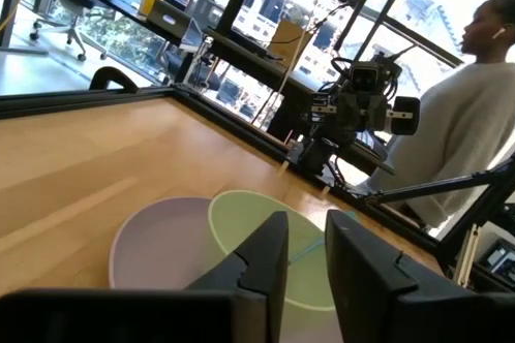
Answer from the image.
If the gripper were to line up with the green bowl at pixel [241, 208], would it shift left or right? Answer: Left, I think.
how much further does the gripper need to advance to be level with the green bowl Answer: 0.218 metres forward.
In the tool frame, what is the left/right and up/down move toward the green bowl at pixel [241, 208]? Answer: Shift 0.046 metres left and 0.100 metres down.
